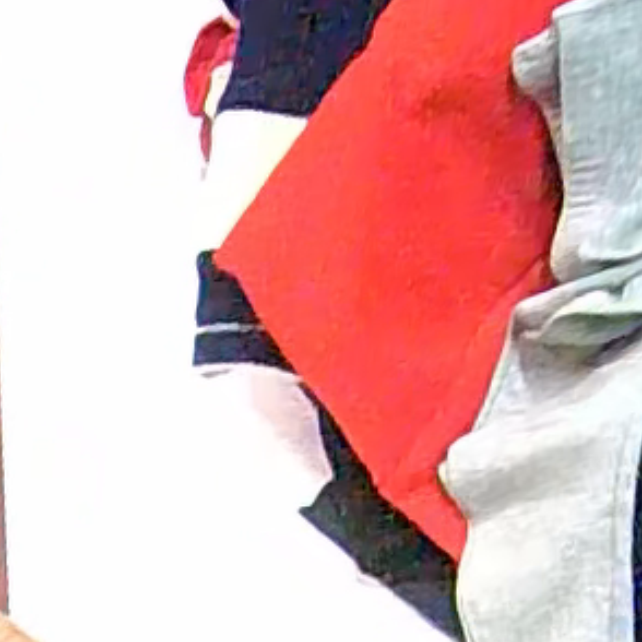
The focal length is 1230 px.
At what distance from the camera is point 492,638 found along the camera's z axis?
567 mm

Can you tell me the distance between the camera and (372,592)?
62.2cm

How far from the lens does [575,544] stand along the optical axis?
52.3cm

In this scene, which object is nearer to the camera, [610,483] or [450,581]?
[610,483]

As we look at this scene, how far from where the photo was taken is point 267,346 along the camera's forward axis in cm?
62.9

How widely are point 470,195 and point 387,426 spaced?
11.6 cm

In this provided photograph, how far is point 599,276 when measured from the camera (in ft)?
1.828

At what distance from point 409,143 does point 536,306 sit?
0.096 m

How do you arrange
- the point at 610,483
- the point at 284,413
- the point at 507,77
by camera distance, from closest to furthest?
the point at 610,483 → the point at 507,77 → the point at 284,413

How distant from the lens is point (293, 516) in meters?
0.661

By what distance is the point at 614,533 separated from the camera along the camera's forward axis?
1.665ft

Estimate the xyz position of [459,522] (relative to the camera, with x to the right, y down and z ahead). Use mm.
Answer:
(64, 95, 585)

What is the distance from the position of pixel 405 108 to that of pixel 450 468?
0.169m

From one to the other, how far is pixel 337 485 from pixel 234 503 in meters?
0.075

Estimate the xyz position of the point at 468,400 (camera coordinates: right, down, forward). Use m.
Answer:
(0.068, 0.038, 0.595)

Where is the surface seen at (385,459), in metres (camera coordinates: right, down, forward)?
(0.031, 0.067, 0.599)

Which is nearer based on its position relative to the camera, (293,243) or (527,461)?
(527,461)

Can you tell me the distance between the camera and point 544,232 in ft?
1.928

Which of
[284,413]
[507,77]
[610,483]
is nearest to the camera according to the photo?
[610,483]

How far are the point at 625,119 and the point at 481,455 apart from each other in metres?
0.159

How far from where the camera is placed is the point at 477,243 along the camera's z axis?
0.597 metres

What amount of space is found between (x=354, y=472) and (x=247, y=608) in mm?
121

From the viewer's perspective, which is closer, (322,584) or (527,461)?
(527,461)
